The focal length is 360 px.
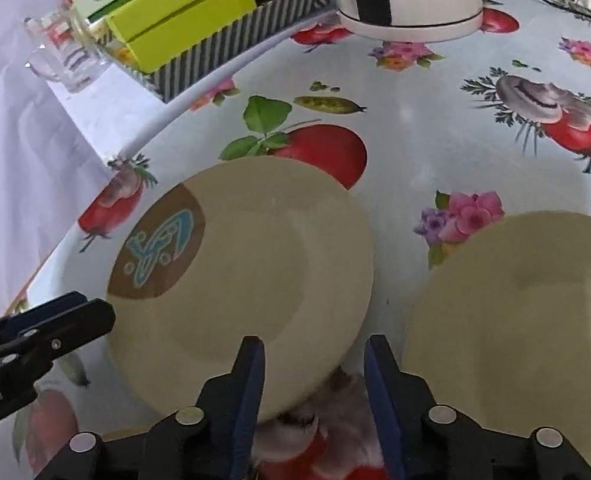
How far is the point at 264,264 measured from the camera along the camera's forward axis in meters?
0.182

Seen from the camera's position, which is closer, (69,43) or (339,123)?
(339,123)

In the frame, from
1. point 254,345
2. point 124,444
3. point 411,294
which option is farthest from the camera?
point 411,294

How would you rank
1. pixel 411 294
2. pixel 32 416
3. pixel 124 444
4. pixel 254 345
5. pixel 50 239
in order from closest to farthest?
pixel 124 444, pixel 254 345, pixel 411 294, pixel 32 416, pixel 50 239

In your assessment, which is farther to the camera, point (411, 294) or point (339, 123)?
point (339, 123)

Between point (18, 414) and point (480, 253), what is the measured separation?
0.316 m

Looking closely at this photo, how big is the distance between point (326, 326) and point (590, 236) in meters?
0.133

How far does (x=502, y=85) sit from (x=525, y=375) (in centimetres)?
20.2

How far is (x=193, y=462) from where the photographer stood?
6.4cm

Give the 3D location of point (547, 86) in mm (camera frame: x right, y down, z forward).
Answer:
(187, -118, 205)

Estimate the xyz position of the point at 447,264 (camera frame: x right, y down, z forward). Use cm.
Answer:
(6.4, 1.0, 14.4)

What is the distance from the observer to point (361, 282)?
0.496 feet

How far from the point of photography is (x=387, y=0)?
9.55 inches

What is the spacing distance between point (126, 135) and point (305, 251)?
245mm

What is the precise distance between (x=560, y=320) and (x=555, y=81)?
7.75 inches

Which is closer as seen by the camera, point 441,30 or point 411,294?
point 411,294

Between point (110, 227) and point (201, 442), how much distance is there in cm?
22.0

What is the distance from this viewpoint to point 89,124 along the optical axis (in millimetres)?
361

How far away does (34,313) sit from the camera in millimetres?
168

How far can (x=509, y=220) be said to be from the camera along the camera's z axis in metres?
0.144

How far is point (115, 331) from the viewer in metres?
0.176

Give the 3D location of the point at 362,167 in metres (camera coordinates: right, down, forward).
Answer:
(0.039, -0.042, 0.207)

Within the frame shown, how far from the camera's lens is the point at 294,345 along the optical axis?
15.2 cm
